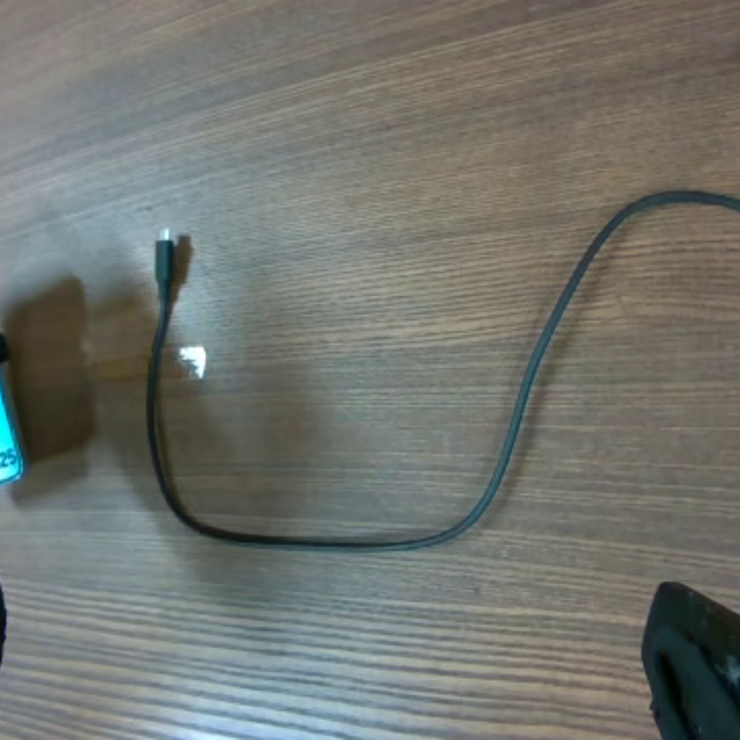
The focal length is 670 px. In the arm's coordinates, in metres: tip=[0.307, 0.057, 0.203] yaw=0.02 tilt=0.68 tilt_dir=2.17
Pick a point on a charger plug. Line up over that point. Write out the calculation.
Charger plug: at (167, 251)
Where the gripper would land: (525, 509)
Offset right in the picture: about -0.194 m
Offset up in the picture: about 0.137 m
Picture right, in the arm's axes = (cos(yaw), sin(yaw)) = (cos(0.02), sin(0.02)) = (1.000, 0.020)
Picture up, in the arm's axes = (-sin(yaw), cos(yaw)) = (-0.020, 1.000)
Move = offset right * picture right + offset up * picture up = -0.194 * (1.000, 0.020) + 0.137 * (-0.020, 1.000) = (-0.197, 0.133) m
New position = tip + move = (0.307, 0.057) + (-0.197, 0.133) = (0.110, 0.190) m
Length of the move = sqrt((-0.197)^2 + 0.133^2) = 0.238 m
Lined up already (within 0.02 m)? 0.238 >= 0.02, so no
